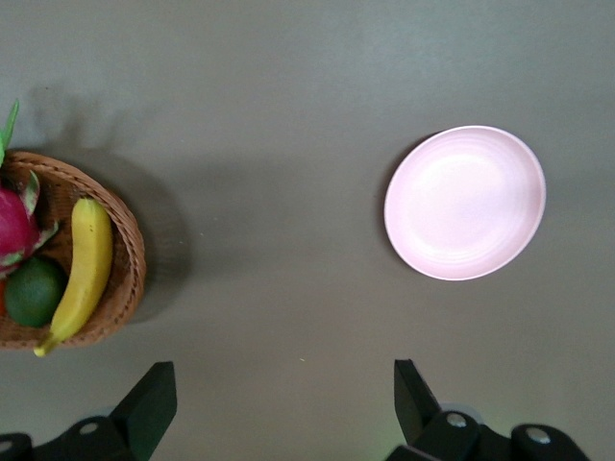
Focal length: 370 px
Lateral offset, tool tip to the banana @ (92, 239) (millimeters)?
left by 237 millimeters
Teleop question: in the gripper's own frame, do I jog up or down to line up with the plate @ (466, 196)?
up
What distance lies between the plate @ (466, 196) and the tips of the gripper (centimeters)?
38.8 centimeters
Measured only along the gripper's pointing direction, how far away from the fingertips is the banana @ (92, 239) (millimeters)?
269 millimeters
